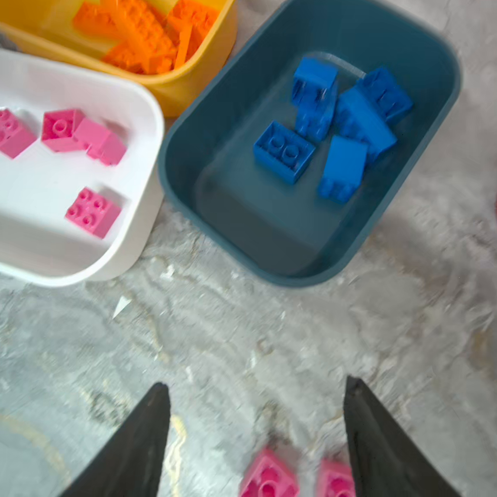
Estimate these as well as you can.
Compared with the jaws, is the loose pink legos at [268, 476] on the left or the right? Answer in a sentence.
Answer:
The side of the gripper that the loose pink legos at [268, 476] is on is the right.
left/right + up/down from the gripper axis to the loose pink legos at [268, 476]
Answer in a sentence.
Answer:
To line the gripper up with the loose pink legos at [268, 476] in its own frame, it should move 1.4 cm to the right and 14.7 cm down.
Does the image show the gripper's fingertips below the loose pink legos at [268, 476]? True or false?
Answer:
False.
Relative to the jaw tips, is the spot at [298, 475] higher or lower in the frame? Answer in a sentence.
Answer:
In the frame, the spot at [298, 475] appears lower than the jaw tips.
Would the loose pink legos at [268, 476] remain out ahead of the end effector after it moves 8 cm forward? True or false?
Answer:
false
